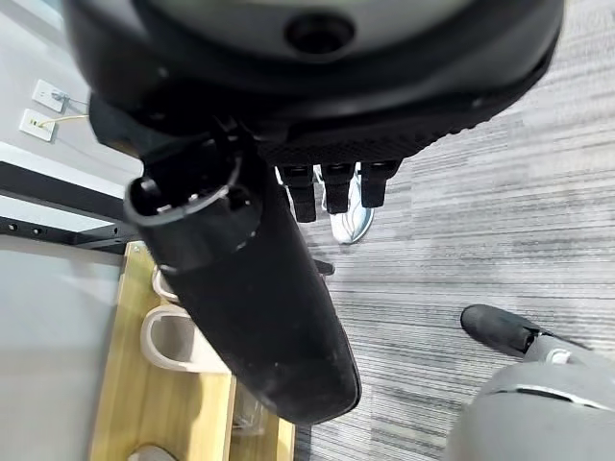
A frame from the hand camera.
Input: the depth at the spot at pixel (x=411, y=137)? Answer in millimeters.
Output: 62
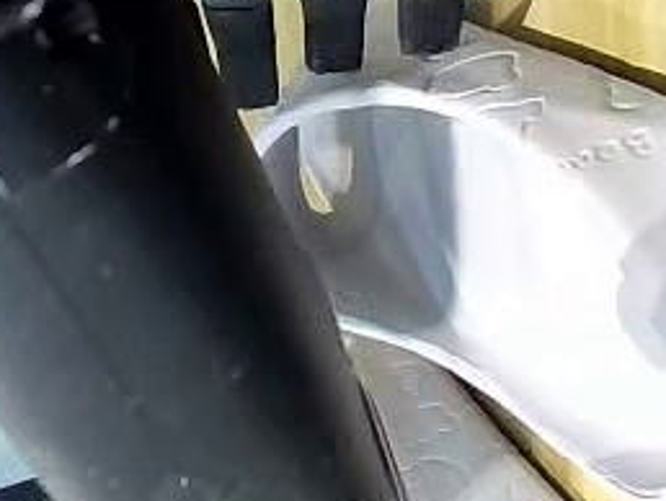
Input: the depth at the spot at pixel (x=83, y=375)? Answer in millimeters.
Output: 67
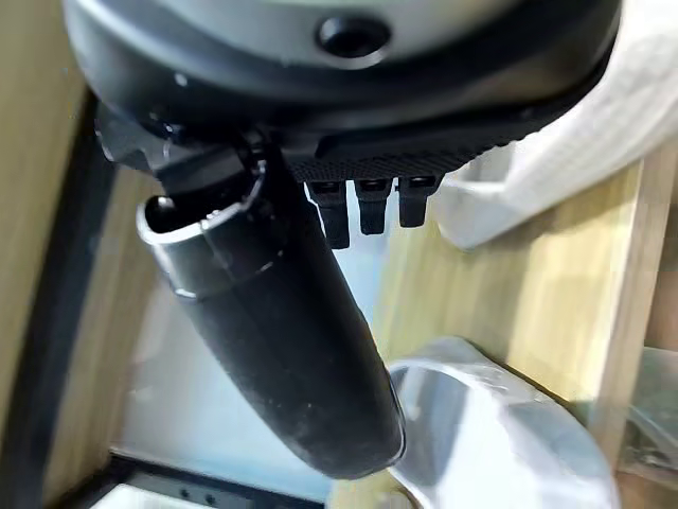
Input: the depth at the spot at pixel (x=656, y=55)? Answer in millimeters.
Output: 110
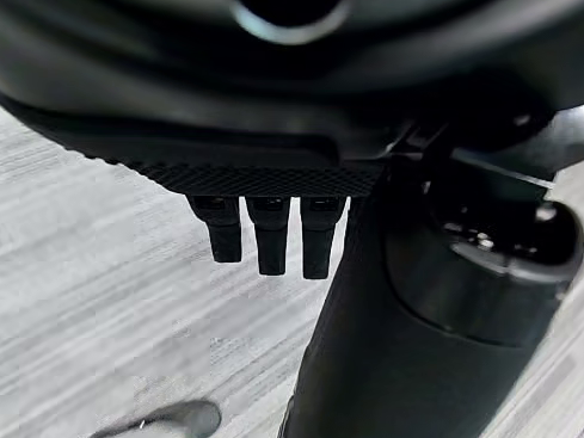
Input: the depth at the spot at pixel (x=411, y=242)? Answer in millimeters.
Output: 62
